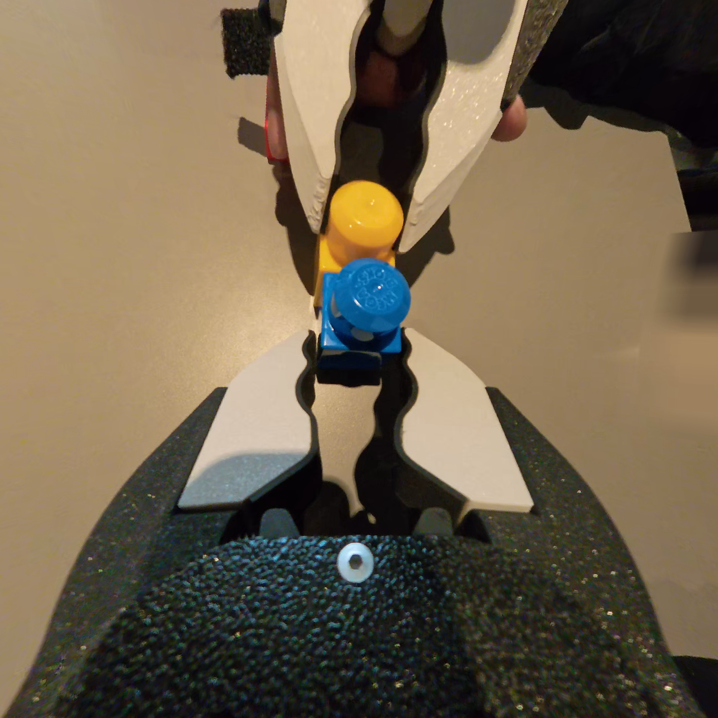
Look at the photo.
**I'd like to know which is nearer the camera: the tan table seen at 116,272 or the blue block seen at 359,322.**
The blue block sits closer.

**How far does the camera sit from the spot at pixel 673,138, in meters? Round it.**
Looks like 0.26m.

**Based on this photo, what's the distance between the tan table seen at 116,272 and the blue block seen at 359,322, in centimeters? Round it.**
I'd say 12cm.

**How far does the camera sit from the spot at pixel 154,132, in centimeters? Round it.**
The depth is 16cm.

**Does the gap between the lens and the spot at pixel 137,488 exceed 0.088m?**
No.

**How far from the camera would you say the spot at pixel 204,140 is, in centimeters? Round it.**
Roughly 16cm from the viewpoint.

